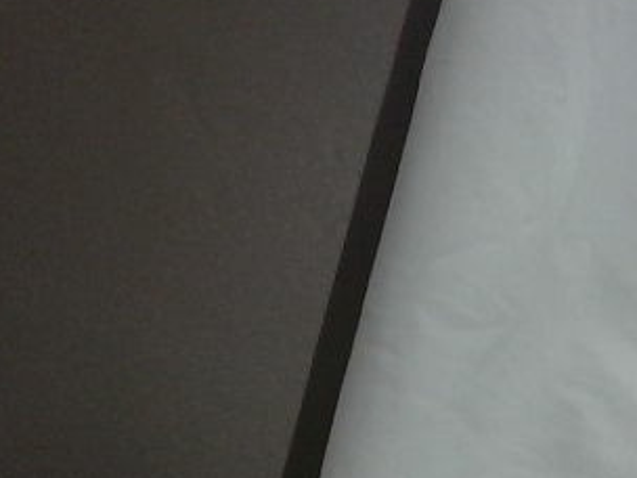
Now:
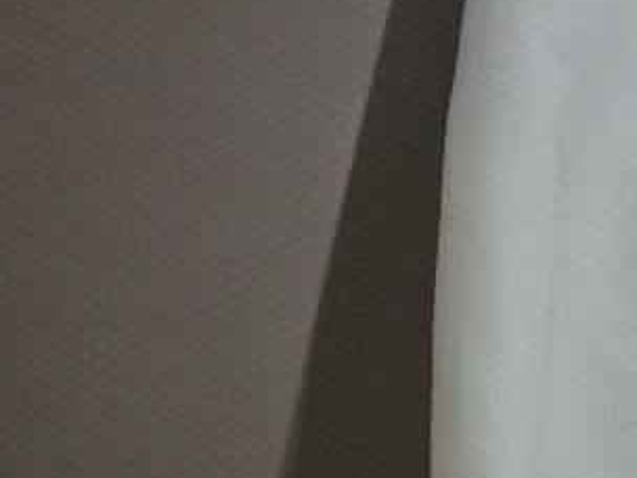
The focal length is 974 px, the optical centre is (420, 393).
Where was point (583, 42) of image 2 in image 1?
[519, 290]
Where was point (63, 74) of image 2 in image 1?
[6, 357]
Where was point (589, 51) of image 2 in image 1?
[525, 296]
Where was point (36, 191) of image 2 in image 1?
out of view
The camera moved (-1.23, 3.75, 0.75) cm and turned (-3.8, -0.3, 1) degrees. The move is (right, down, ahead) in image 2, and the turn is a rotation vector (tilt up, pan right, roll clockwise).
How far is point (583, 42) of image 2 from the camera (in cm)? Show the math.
In image 1: (519, 290)
Lens distortion: small
With the camera's turn undone = (519, 290) rotated by (3.8, 0.3, -1) degrees = (523, 222)
Parallax in y = 222 - 42 = 180 px
Pixels from centre = 222 - 393 = -171 px
Depth = (focal length * move down - pixels from centre * move ahead) / parallax = (974 * 3.75 - (-171) * 0.75) / 180 = (3652.5 - (-128.25)) / 180 = 3780.75 / 180 = 21.0 cm
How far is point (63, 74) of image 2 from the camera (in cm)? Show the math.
In image 1: (6, 357)
Lens distortion: small
With the camera's turn undone = (6, 357) rotated by (3.8, 0.3, -1) degrees = (9, 299)
Parallax in y = 299 - 74 = 225 px
Pixels from centre = 299 - 393 = -94 px
Depth = (focal length * move down - pixels from centre * move ahead) / parallax = (974 * 3.75 - (-94) * 0.75) / 225 = (3652.5 - (-70.5)) / 225 = 3723 / 225 = 16.5 cm
